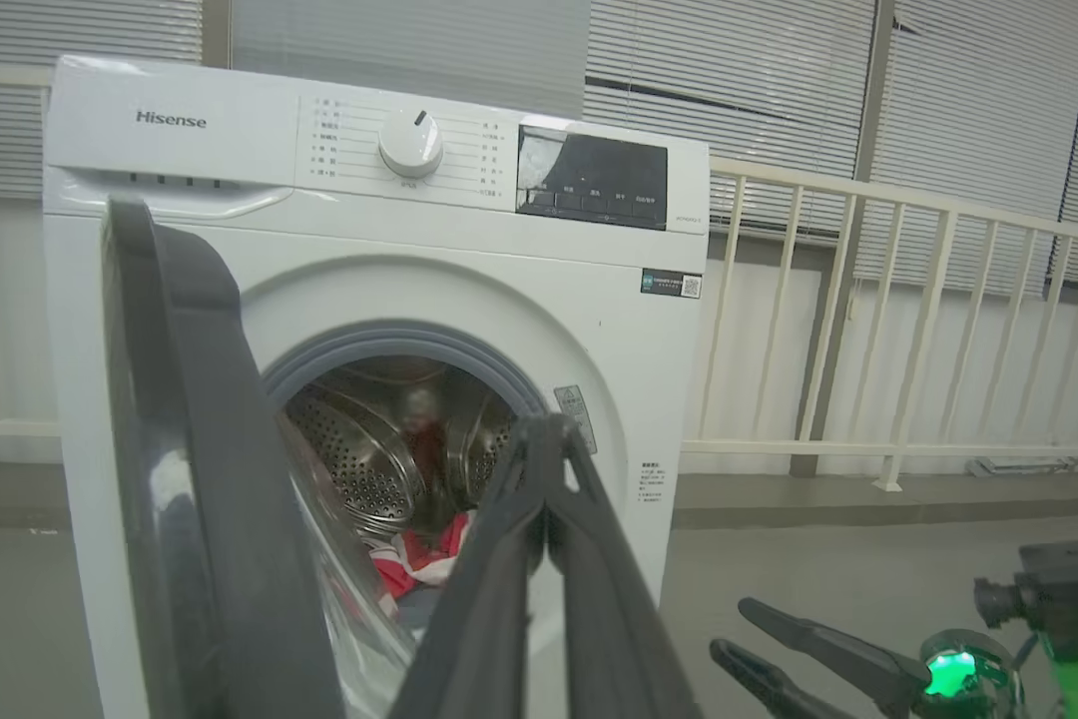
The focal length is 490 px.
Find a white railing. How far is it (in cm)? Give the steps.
Location: (895, 447)
Edge pixels: (922, 456), (964, 202)
Size in pixels = sqrt((964 - 922)^2 + (456 - 202)^2) = 257 px
Real size: about 88.3 cm
Distance = focal length * real size / size in pixels = 490 * 88.3 / 257 = 168.4 cm
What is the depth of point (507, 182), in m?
0.45
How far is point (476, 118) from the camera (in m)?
0.43
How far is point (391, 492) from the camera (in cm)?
87.7
